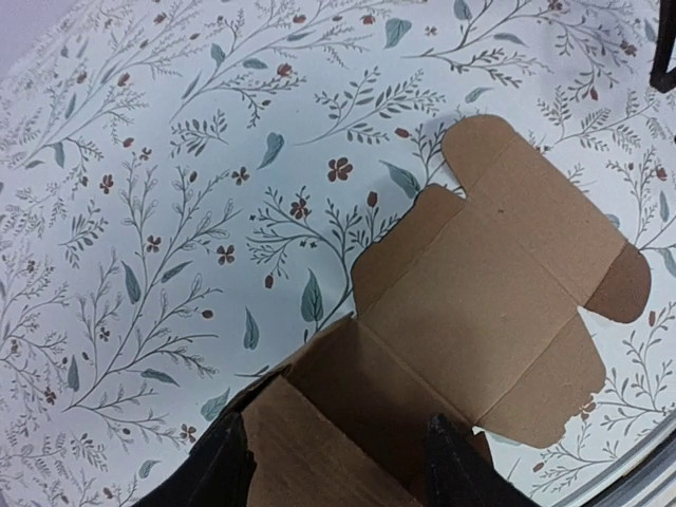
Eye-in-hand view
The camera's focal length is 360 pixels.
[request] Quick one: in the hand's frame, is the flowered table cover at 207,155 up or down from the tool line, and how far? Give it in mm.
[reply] Go 45 millimetres up.
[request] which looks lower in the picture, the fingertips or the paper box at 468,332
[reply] In the picture, the fingertips appear lower than the paper box at 468,332.
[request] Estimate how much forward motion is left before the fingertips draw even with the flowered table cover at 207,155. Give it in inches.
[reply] 7.4 inches forward.
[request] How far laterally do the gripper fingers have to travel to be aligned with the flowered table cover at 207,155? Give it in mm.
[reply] From here, 94 millimetres to the left.
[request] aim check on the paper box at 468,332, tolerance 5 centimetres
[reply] No
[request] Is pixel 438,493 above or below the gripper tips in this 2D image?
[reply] Pixel 438,493 appears below the gripper tips in the 2D image.
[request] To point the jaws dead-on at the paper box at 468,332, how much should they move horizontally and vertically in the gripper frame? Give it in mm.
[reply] Go 79 millimetres to the right and 43 millimetres down.
